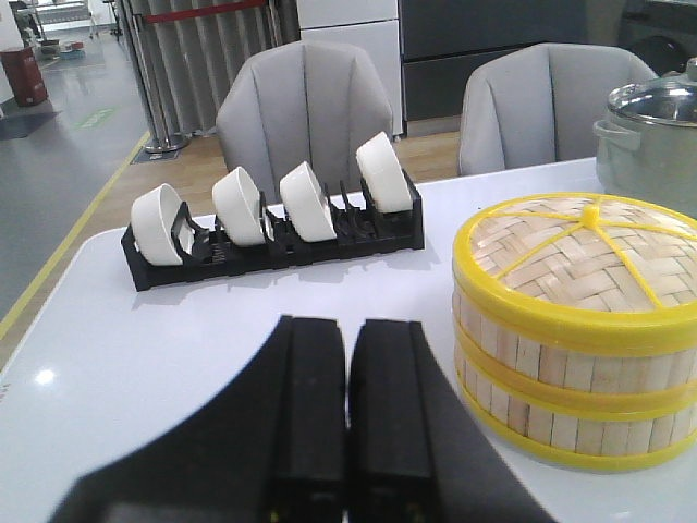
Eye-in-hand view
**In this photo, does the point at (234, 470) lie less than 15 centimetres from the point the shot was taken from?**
yes

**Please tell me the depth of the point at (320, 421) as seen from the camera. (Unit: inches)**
3.3

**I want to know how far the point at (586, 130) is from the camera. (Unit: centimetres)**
112.7

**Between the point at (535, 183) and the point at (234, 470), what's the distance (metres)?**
0.921

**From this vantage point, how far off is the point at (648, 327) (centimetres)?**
35.9

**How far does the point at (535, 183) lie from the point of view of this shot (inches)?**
36.1

